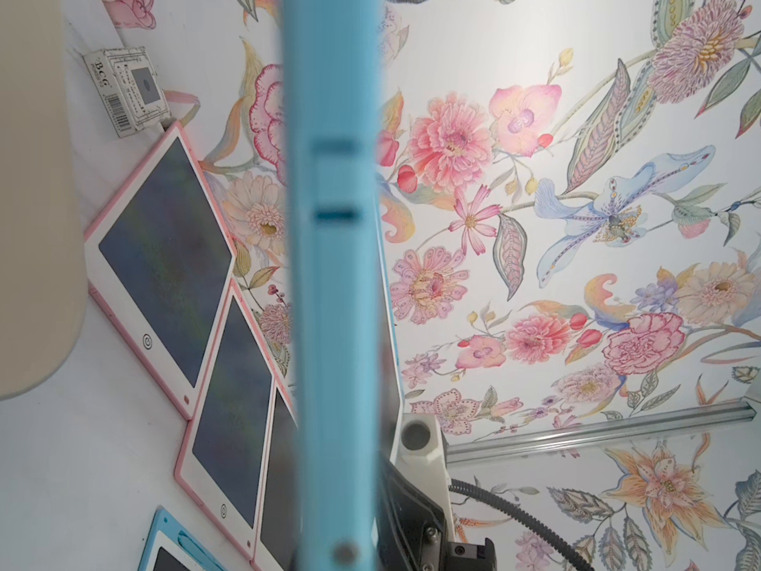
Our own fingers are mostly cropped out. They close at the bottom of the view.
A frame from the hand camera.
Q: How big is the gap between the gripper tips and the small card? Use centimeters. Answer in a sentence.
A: From the fingertips, the distance to the small card comes to 41.3 cm.
